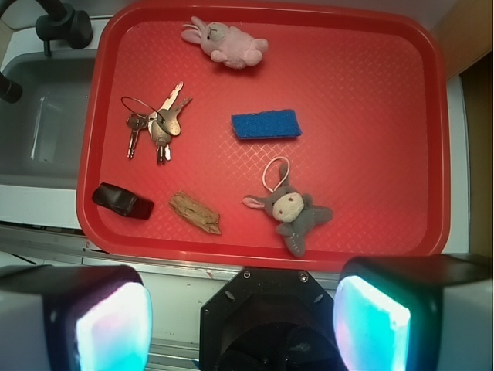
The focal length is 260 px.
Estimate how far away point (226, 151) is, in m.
0.288
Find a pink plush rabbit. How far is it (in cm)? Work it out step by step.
Position in the image: (225, 42)
Endpoints: (215, 62), (230, 25)
Size in the image = sqrt((230 - 215)^2 + (62 - 25)^2) = 40 px
True size: about 4.3 cm
Distance from the camera = focal length * true size / size in the image = 260 * 4.3 / 40 = 27.9 cm
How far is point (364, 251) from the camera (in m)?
0.272
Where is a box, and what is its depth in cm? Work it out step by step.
Position in the image: (122, 201)
Endpoints: (95, 190), (150, 214)
Size in the image = sqrt((150 - 95)^2 + (214 - 190)^2) = 60 px
True size: about 6.1 cm
Distance from the camera = focal length * true size / size in the image = 260 * 6.1 / 60 = 26.4 cm
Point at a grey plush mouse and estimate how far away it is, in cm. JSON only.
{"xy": [291, 212], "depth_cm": 24.1}
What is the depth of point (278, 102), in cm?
29.1
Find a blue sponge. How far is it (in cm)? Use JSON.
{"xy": [266, 124], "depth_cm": 27.0}
